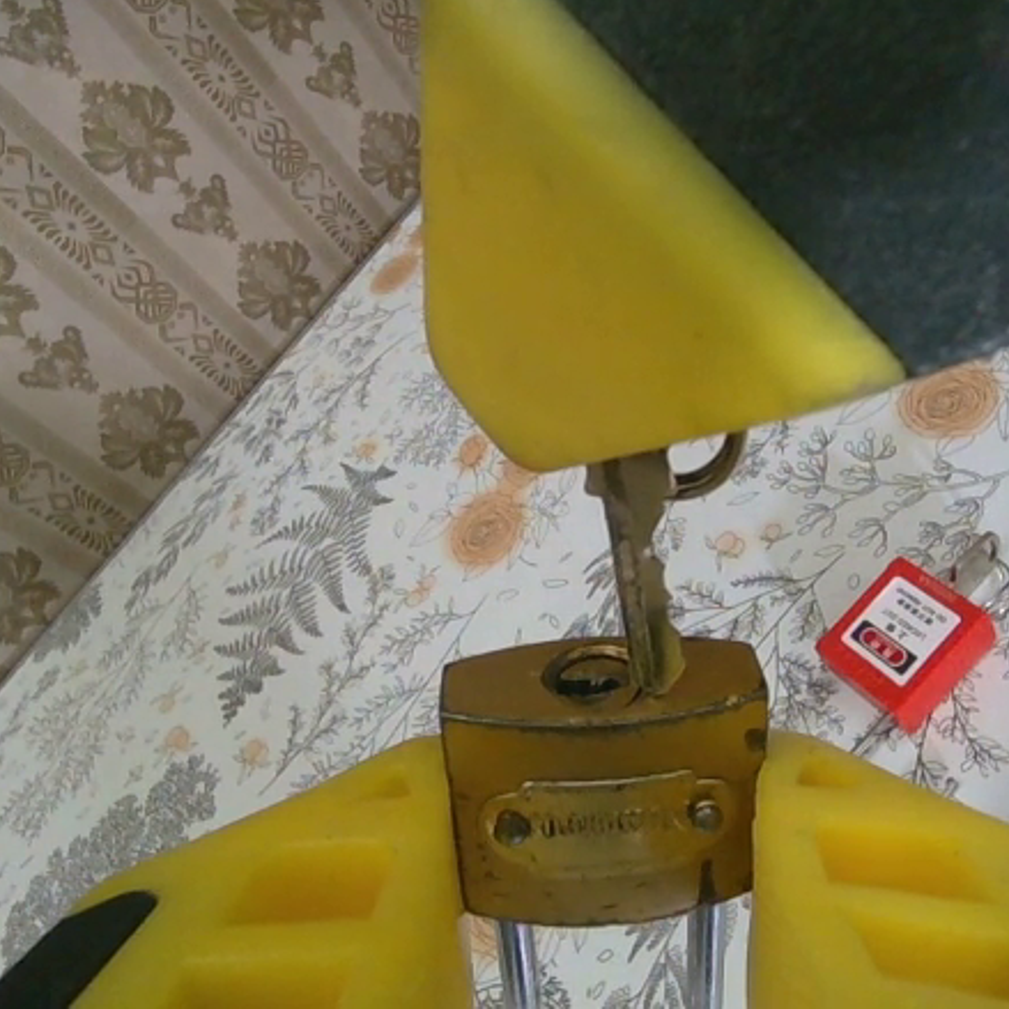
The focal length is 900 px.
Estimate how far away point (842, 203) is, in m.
0.045
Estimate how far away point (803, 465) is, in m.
0.381
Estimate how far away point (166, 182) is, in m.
0.592
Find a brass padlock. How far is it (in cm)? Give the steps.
Pixel: (605, 796)
Edge pixels: (451, 782), (755, 782)
Size in the image = 755 - 451 = 304 px
Real size ≈ 2.8 cm
Distance = focal length * real size / size in the image = 900 * 2.8 / 304 = 8.3 cm
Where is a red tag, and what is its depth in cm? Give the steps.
Pixel: (911, 640)
Edge pixels: (863, 691), (953, 590)
Size in the image = sqrt((953 - 863)^2 + (691 - 590)^2) = 135 px
Real size ≈ 4.6 cm
Distance = focal length * real size / size in the image = 900 * 4.6 / 135 = 30.7 cm
